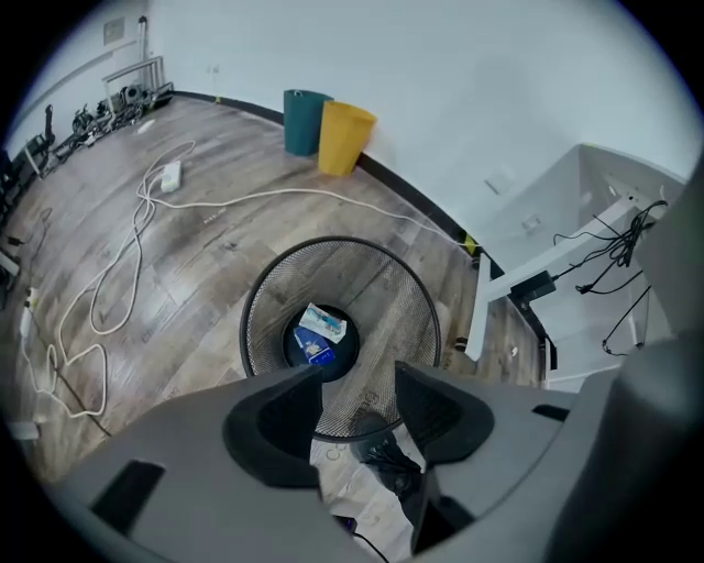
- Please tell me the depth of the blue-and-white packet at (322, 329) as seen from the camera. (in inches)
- About 15.4 inches from the camera.
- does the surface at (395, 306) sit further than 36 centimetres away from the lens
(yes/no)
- Yes
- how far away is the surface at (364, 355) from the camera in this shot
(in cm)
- It's 45.4 centimetres away.
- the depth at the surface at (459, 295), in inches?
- It's roughly 27.6 inches from the lens.
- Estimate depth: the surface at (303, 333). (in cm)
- It's 41.3 centimetres away.
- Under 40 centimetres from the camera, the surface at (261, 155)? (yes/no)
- No
